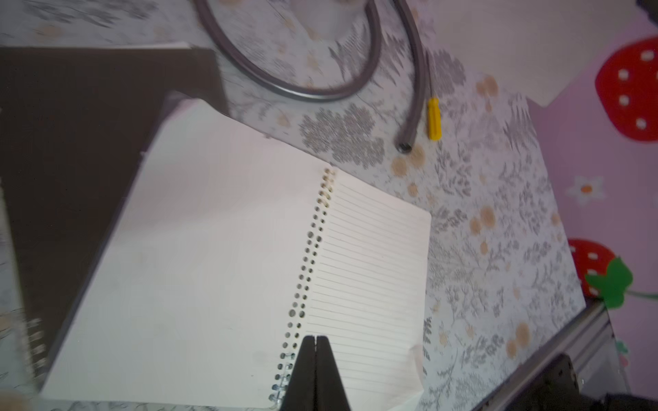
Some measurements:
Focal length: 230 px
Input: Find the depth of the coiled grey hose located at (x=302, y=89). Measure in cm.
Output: Roughly 27.9 cm from the viewpoint.
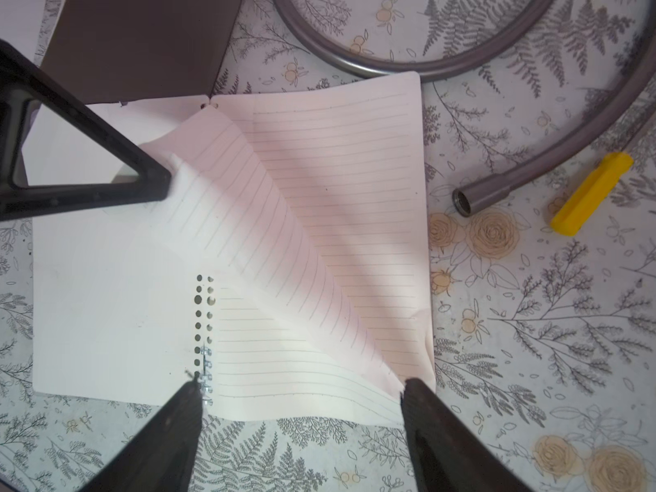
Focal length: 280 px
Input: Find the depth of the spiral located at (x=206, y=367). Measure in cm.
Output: Roughly 23.1 cm from the viewpoint.
